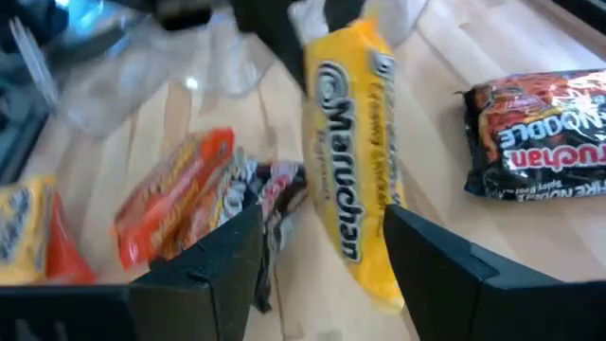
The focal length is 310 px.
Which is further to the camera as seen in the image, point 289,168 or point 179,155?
point 179,155

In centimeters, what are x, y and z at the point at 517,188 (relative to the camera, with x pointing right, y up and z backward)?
(15.4, -1.3, -21.9)

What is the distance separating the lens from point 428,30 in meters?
0.375

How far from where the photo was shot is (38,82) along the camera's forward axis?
0.513 meters

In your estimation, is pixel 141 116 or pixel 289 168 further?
pixel 141 116

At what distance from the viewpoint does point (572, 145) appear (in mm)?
209

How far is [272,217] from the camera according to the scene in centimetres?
24.3

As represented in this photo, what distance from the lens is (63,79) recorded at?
1.891 ft

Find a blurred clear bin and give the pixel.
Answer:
[143,76]

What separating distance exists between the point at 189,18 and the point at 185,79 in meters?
0.295

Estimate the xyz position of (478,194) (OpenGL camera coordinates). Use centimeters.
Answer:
(12.8, -1.7, -22.2)

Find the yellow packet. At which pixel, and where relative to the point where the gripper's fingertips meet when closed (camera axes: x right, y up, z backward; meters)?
[350, 161], offset (0.013, 0.023, -0.036)

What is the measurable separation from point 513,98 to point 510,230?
104 mm

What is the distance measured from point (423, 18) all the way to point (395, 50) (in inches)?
2.67

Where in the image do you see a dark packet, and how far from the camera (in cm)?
(540, 134), 21.9 cm

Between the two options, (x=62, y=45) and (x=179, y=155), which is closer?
(x=179, y=155)

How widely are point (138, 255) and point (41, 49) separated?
0.528 m

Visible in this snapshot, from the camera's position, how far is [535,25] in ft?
1.081

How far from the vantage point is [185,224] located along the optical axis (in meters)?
0.257

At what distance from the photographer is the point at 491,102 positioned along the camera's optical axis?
0.827ft
